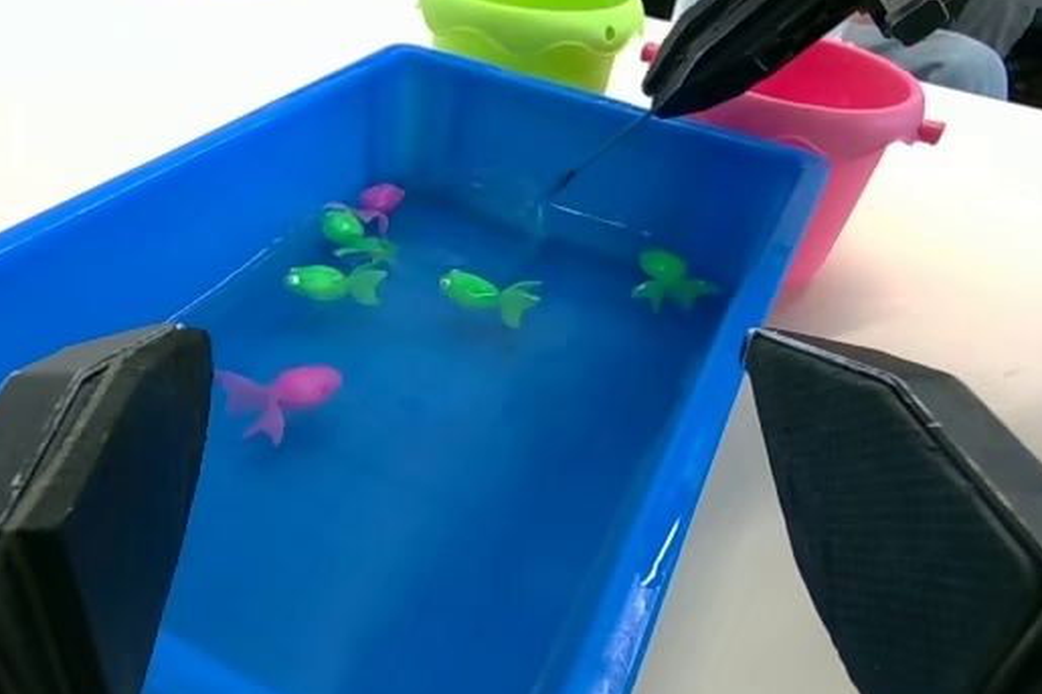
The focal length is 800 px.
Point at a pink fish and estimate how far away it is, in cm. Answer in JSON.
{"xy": [308, 385], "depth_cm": 26.1}
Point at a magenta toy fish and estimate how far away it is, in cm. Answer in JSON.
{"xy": [381, 197], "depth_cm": 35.1}
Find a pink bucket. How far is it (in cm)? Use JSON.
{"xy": [852, 120], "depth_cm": 27.3}
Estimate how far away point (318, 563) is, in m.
0.212
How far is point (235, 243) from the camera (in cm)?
28.9
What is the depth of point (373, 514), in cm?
22.6
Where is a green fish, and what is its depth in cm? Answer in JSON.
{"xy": [470, 292], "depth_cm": 30.9}
